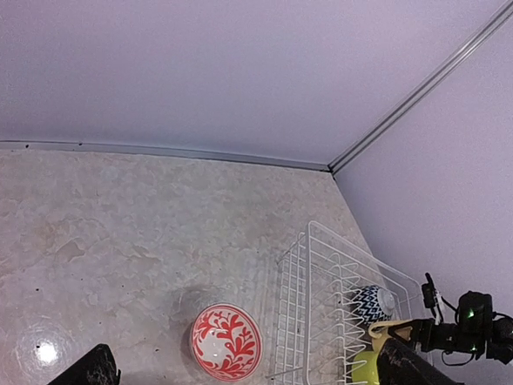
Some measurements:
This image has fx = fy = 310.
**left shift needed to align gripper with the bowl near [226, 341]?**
yes

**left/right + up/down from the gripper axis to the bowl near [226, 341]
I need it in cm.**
2.3 cm left, 29.0 cm down.

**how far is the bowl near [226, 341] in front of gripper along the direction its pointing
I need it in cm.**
About 24.7 cm.

